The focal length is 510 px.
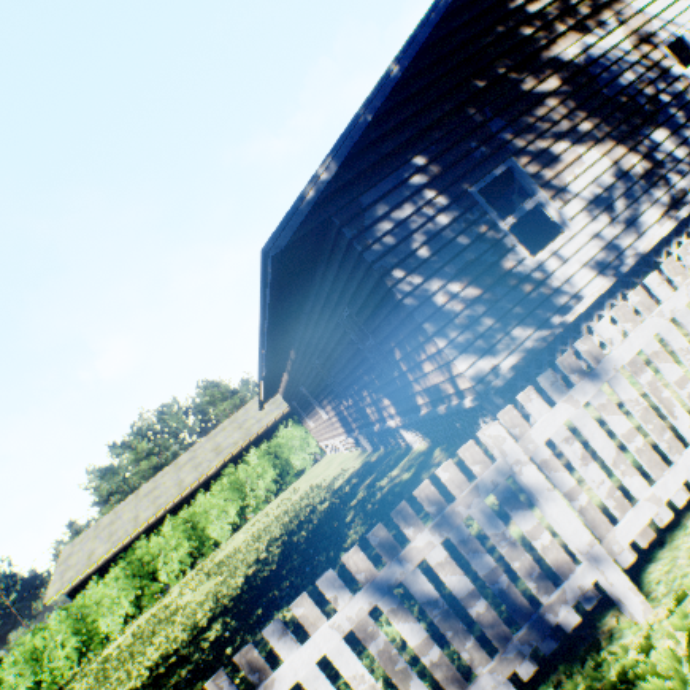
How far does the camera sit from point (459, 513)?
3.01 metres

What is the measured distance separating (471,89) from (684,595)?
8.01m

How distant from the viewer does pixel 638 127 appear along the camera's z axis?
8966 millimetres

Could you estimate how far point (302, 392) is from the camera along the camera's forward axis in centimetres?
2042

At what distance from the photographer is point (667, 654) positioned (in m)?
2.63

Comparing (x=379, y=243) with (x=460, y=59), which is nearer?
(x=379, y=243)

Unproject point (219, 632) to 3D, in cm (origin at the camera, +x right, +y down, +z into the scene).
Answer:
(-254, 584, 1014)

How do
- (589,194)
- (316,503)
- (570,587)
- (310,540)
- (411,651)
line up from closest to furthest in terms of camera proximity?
(570,587) → (411,651) → (589,194) → (310,540) → (316,503)

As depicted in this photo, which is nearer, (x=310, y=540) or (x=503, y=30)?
(x=503, y=30)

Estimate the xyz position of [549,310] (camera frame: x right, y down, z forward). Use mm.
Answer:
(3167, -533, 7878)

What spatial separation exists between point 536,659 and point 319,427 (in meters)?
19.7

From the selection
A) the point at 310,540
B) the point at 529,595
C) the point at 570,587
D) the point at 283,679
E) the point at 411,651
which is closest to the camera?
the point at 283,679

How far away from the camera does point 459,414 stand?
8809mm

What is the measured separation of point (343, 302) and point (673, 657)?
24.9 ft

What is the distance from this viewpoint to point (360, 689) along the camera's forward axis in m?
2.76

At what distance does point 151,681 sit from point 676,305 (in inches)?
470

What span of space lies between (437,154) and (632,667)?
7220mm

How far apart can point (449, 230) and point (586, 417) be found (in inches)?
200

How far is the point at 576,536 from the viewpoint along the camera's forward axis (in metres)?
3.05

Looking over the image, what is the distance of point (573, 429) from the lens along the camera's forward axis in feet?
20.8

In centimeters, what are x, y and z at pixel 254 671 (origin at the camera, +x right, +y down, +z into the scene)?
(-49, 177, 269)

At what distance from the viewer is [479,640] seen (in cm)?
387

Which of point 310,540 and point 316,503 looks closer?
point 310,540
